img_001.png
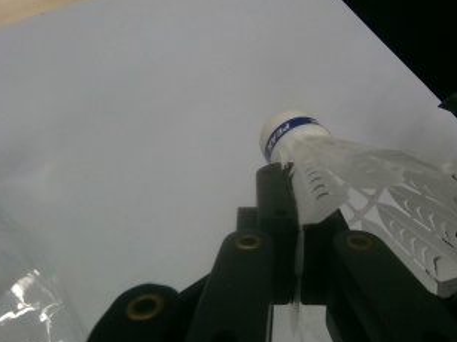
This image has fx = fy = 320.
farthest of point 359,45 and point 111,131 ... point 359,45
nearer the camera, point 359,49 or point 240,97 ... point 240,97
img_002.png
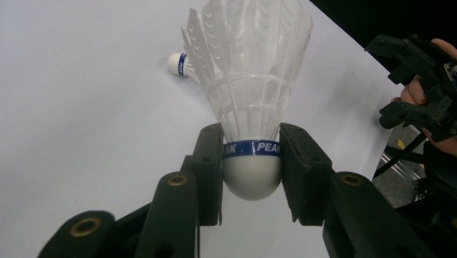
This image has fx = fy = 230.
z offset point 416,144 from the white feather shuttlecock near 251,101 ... 0.332 metres
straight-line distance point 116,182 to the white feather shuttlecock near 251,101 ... 0.192 metres
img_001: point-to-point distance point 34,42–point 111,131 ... 0.119 metres
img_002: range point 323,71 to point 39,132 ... 0.386 metres
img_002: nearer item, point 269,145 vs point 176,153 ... point 269,145
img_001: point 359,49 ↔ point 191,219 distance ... 0.370 metres
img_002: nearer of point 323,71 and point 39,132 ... point 39,132
